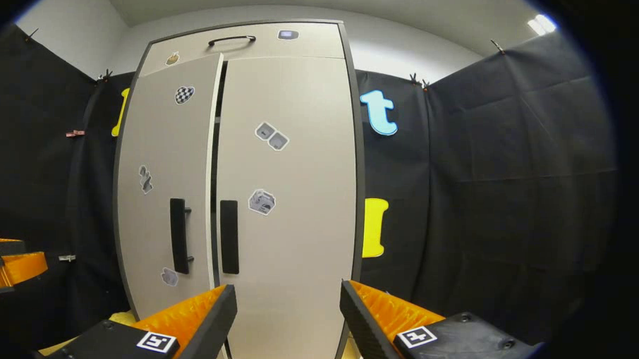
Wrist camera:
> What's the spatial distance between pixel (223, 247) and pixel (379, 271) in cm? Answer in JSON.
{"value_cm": 100.1}
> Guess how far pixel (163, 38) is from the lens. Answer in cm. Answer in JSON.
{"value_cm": 39.1}
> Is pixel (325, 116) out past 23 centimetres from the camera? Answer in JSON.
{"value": true}
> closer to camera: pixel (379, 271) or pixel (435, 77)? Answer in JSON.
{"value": "pixel (379, 271)"}
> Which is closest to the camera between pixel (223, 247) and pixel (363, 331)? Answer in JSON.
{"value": "pixel (363, 331)"}
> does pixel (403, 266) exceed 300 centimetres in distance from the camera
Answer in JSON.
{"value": false}
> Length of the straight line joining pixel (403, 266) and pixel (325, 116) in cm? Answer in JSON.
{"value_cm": 109.1}
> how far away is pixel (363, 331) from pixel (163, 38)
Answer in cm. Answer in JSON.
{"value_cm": 75.0}
